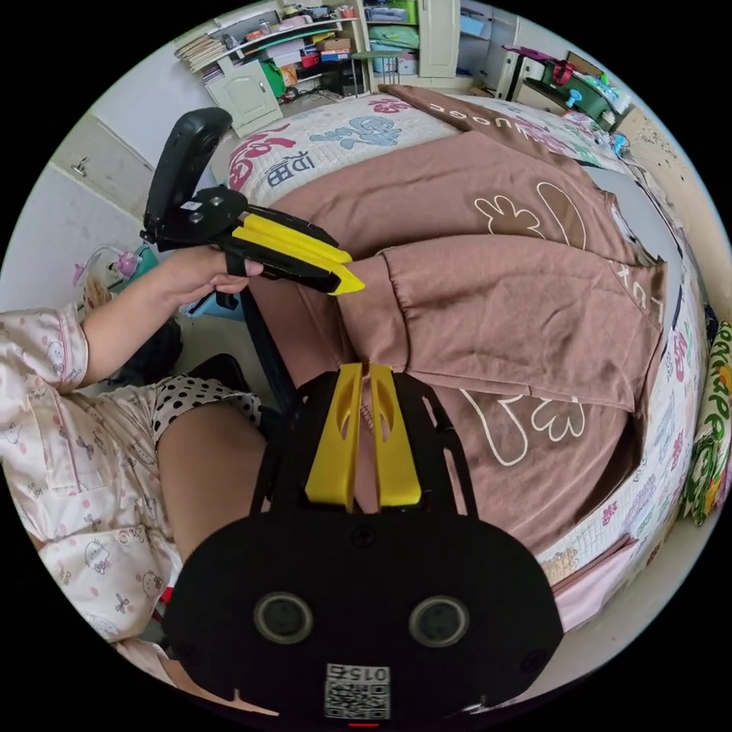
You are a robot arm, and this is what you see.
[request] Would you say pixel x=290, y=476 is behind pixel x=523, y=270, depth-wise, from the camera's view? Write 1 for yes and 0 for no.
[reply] 0
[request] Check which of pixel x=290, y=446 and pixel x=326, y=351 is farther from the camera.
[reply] pixel x=326, y=351
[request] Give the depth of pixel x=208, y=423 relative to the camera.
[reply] 26.0 cm
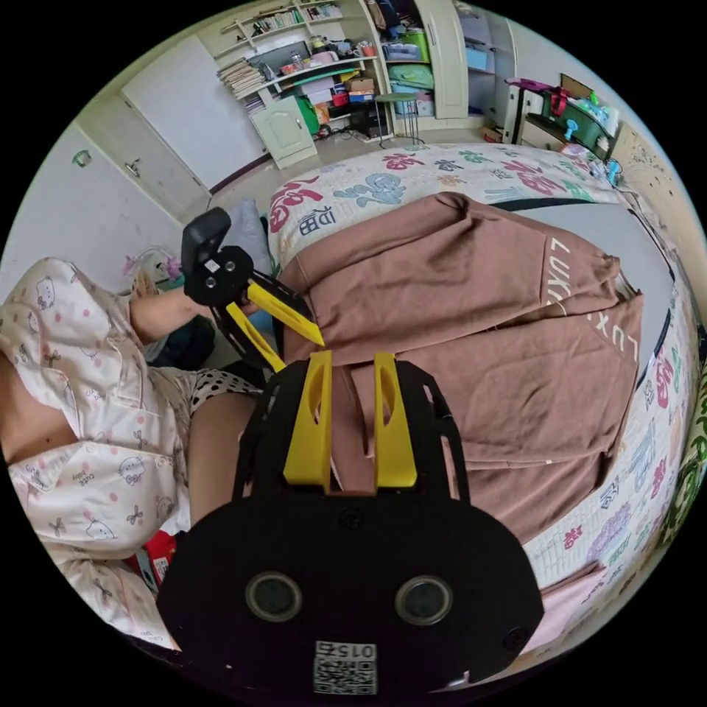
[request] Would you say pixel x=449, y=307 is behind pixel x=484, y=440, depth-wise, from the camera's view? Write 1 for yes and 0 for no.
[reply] 1
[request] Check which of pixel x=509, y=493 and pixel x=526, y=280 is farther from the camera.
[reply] pixel x=526, y=280
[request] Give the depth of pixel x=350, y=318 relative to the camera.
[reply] 32.4 cm
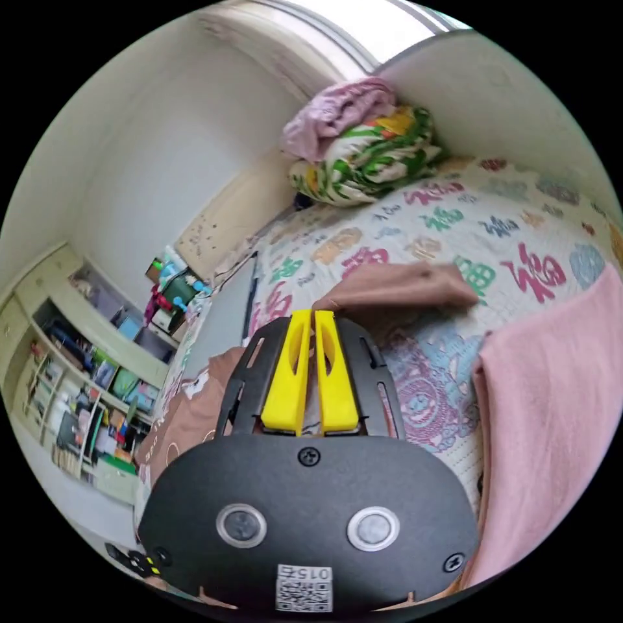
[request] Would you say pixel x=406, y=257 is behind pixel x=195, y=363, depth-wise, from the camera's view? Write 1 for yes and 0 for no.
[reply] 0
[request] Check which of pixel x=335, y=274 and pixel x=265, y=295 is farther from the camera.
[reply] pixel x=265, y=295
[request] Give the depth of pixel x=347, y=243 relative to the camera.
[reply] 54.1 cm
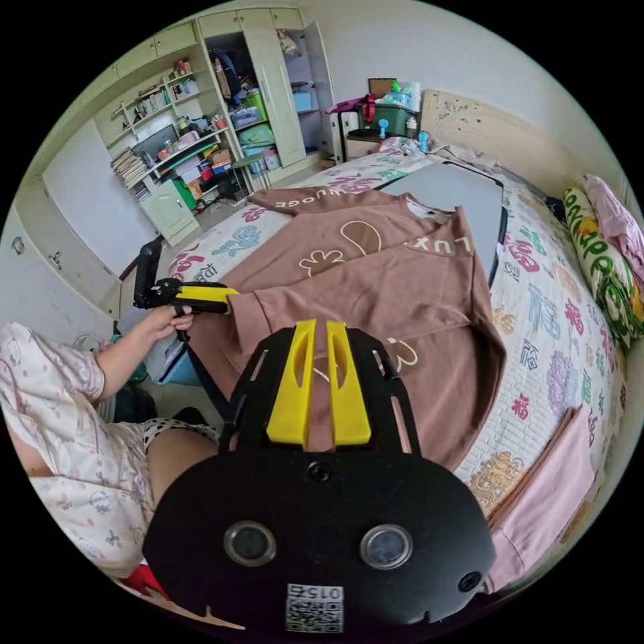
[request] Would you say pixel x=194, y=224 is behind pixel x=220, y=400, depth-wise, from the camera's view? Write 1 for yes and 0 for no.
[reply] 1
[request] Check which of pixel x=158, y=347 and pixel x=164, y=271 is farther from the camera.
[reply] pixel x=164, y=271
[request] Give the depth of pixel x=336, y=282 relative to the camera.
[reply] 38.9 cm
